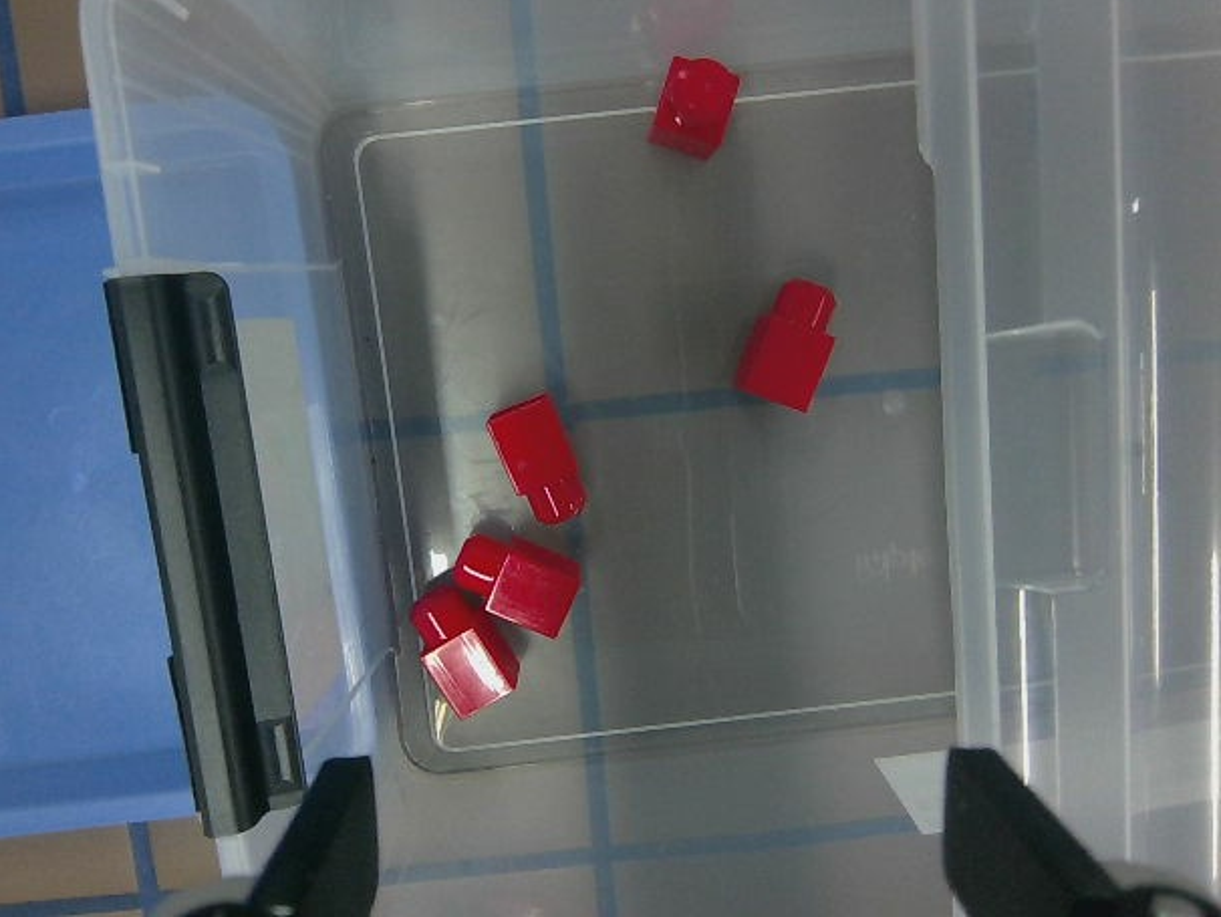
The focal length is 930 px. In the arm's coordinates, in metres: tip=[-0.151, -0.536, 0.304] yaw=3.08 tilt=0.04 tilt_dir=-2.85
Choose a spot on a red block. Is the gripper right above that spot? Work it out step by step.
Red block: at (788, 347)
Spot straight below the gripper: (590, 492)
Offset right in the image ≈ 0.089 m
Offset up in the image ≈ 0.070 m
Image right, in the arm's axes = (cos(yaw), sin(yaw)) = (cos(3.08), sin(3.08)) = (-0.998, 0.062)
Image up, in the arm's axes = (-sin(yaw), cos(yaw)) = (-0.062, -0.998)
Move = offset right × image right + offset up × image up = 0.089 × (-0.998, 0.062) + 0.070 × (-0.062, -0.998) = (-0.093, -0.064) m
New position = tip + move = (-0.151, -0.536) + (-0.093, -0.064) = (-0.244, -0.600) m
Length of the move = √((-0.093)² + (-0.064)²) = 0.113 m
Lined up (within 0.02 m)? 0.113 ≥ 0.02, so no
